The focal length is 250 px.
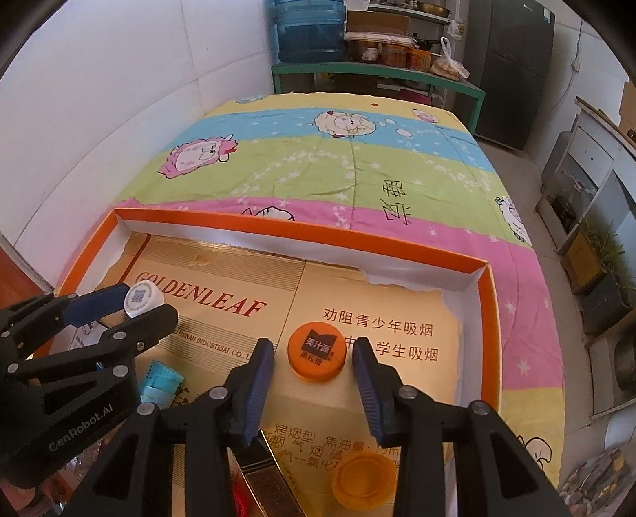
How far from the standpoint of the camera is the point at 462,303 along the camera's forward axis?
0.137 meters

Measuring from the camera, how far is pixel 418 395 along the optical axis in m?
0.071

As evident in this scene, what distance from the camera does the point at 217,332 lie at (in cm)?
13.5

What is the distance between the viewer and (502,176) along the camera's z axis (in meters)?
1.211

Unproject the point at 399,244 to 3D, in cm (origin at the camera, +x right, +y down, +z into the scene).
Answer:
(4.5, -0.8, 13.5)

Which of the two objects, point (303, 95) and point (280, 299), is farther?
point (303, 95)

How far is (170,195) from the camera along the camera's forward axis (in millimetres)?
229

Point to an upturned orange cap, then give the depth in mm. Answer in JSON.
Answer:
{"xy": [364, 478], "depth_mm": 81}

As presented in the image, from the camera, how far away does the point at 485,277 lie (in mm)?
122

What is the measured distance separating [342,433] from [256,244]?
0.126m

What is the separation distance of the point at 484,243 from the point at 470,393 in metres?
0.129

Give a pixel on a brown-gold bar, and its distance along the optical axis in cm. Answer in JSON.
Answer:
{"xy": [269, 491], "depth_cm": 6.9}

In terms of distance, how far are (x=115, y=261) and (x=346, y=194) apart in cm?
22.0

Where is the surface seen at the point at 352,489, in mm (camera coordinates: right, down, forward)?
(16, 104, 77)

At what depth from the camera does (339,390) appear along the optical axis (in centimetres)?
11.4

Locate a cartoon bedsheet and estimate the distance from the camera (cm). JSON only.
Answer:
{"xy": [350, 158], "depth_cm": 25.2}

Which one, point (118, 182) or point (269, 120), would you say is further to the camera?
point (269, 120)

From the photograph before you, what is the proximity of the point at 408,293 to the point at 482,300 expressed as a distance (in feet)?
0.155

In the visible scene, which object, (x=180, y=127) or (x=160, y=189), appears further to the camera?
(x=180, y=127)

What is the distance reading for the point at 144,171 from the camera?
283 mm
